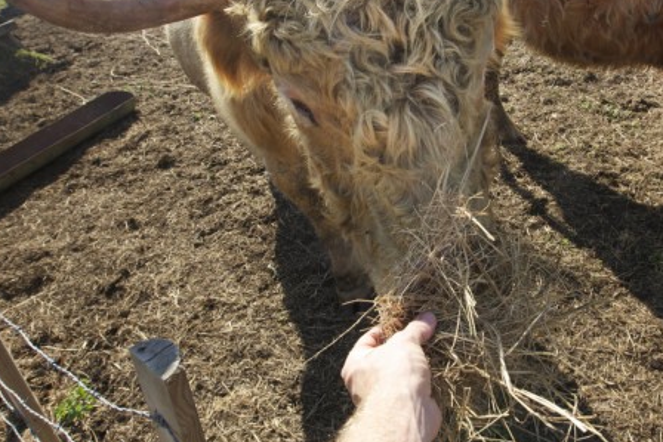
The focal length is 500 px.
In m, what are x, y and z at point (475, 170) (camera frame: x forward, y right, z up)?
(2.06, 0.62, 0.22)

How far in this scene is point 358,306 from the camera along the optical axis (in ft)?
13.1

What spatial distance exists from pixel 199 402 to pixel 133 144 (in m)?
3.88

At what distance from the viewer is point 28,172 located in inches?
243

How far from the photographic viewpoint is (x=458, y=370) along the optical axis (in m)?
1.62

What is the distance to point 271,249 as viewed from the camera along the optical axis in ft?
15.5

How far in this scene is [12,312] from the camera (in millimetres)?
4647

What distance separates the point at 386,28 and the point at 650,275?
311 cm

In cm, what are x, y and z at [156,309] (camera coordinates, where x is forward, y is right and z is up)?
(443, -136, -68)

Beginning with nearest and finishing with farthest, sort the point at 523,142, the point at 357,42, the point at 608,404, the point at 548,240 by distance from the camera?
the point at 357,42
the point at 608,404
the point at 548,240
the point at 523,142

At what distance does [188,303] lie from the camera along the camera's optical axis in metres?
4.41

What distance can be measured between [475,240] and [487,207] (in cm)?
32

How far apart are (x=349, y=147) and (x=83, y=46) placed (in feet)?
30.4

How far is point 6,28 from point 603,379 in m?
10.1

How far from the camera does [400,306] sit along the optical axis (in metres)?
1.72

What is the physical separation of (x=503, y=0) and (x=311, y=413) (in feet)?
9.02

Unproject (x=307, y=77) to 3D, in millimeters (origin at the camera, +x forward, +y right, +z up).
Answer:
(2093, -94, 608)

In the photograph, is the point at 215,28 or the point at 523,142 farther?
the point at 523,142

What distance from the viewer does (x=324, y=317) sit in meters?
4.03

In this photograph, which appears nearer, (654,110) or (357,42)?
(357,42)

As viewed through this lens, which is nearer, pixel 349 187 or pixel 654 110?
pixel 349 187

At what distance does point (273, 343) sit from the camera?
394 cm

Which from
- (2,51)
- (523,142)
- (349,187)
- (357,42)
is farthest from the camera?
(2,51)
